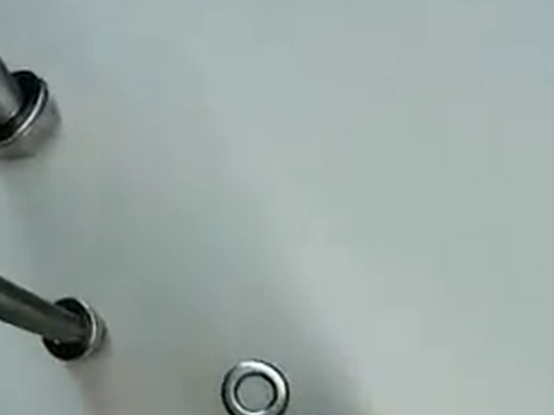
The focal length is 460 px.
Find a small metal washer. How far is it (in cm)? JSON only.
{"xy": [253, 368], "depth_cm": 13.1}
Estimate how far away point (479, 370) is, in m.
0.13
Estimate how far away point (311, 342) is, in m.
0.13
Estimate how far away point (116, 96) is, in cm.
16.9
